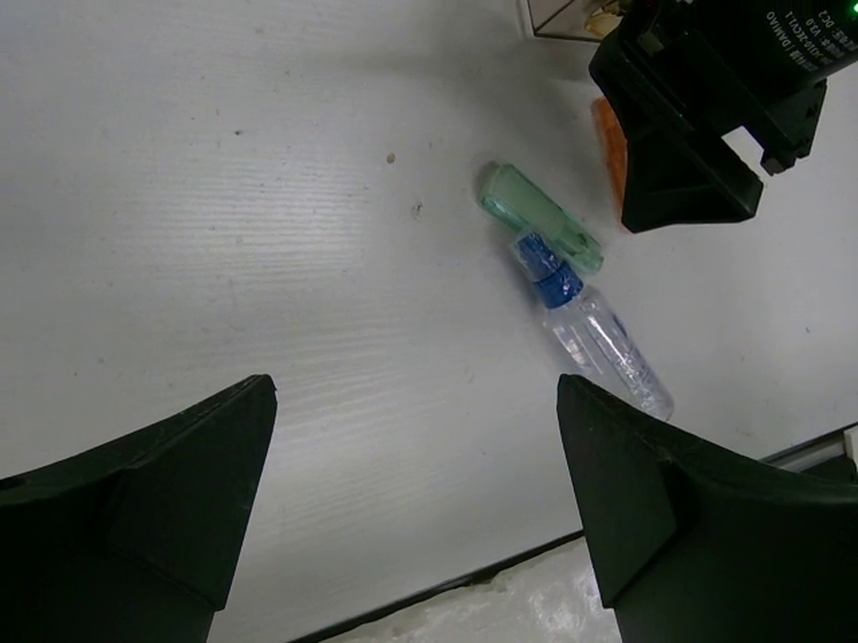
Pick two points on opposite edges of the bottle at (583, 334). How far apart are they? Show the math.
Actual size ≈ 3.1 cm
Edge pixels: (564, 347), (615, 314)
Size in the image = √((615 - 564)² + (347 - 314)²) = 61 px
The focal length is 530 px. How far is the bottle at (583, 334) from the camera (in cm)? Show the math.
Depth = focal length × actual size / size in the image = 530 × 3.1 / 61 = 26.9 cm
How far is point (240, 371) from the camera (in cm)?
21.5
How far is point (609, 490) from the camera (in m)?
0.107
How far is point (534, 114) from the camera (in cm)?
29.9
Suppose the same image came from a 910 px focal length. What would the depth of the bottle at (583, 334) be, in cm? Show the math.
Depth = focal length × actual size / size in the image = 910 × 3.1 / 61 = 46.2 cm
